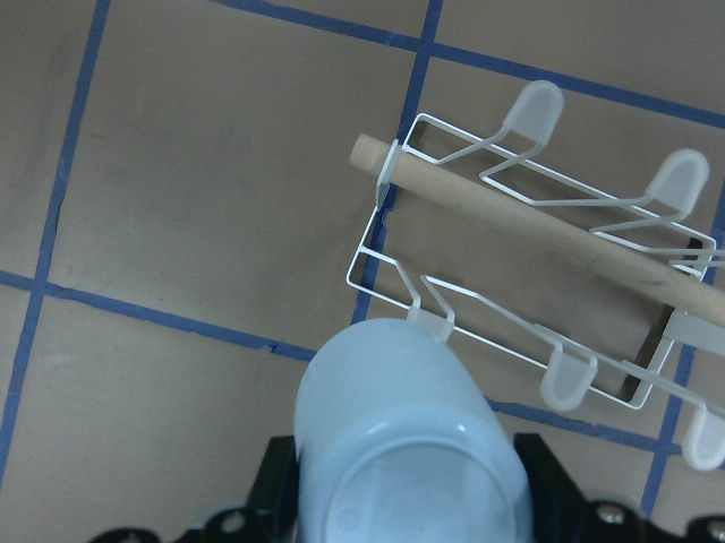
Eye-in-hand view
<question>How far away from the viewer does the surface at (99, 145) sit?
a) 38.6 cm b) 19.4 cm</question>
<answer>a</answer>
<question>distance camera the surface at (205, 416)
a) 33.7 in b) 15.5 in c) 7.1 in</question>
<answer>b</answer>
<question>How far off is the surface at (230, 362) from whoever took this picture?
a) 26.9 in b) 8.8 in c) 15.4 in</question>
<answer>c</answer>
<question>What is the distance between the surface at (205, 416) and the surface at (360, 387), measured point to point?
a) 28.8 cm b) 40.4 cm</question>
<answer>a</answer>
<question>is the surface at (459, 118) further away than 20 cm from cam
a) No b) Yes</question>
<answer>b</answer>
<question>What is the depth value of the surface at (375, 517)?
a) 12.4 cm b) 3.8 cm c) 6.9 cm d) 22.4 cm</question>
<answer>a</answer>
